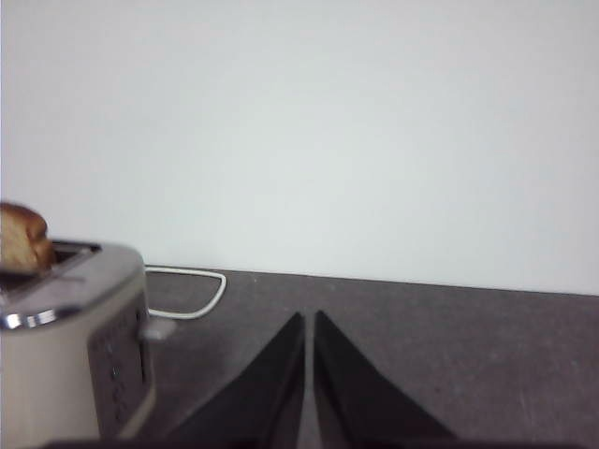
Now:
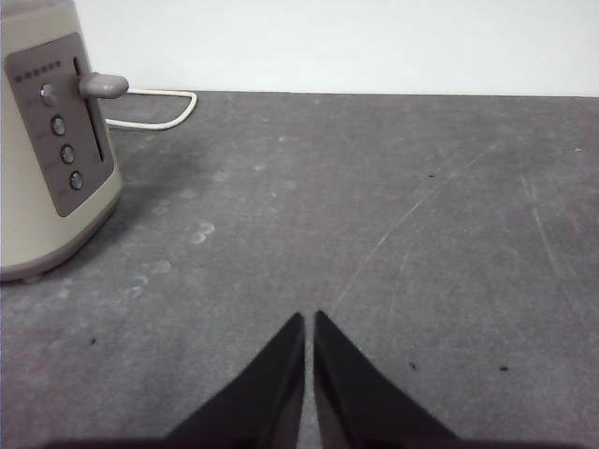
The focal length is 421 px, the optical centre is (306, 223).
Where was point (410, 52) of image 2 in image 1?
[416, 249]
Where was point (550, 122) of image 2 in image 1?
[548, 324]
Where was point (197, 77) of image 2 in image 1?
[228, 258]
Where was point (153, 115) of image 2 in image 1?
[186, 300]
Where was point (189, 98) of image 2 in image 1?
[219, 280]
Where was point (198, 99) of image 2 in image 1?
[228, 281]
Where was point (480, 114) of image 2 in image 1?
[482, 311]
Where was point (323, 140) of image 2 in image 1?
hidden
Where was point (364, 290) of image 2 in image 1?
out of view
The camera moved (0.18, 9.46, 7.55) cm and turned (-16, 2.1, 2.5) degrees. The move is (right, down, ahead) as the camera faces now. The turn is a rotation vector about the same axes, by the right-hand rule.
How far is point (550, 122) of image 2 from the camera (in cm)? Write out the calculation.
Match in image 1: (548, 324)
Lens distortion: small
With the camera's turn undone = (548, 324) rotated by (16, -2.1, -2.5) degrees = (524, 194)
Shift in y = 194 - 122 = 72 px
Pixels from centre = 194 - 223 = -29 px
Depth = (focal length * move down - pixels from centre * move ahead) / shift = (421 * 9.46 - (-29) * 7.55) / 72 = (3982.66 - (-218.95)) / 72 = 4201.61 / 72 = 58.4 cm
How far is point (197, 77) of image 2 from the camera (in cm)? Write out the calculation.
Match in image 1: (228, 258)
Lens distortion: small
With the camera's turn undone = (228, 258) rotated by (16, -2.1, -2.5) degrees = (210, 143)
Shift in y = 143 - 77 = 66 px
Pixels from centre = 143 - 223 = -80 px
Depth = (focal length * move down - pixels from centre * move ahead) / shift = (421 * 9.46 - (-80) * 7.55) / 66 = (3982.66 - (-604)) / 66 = 4586.66 / 66 = 69.5 cm
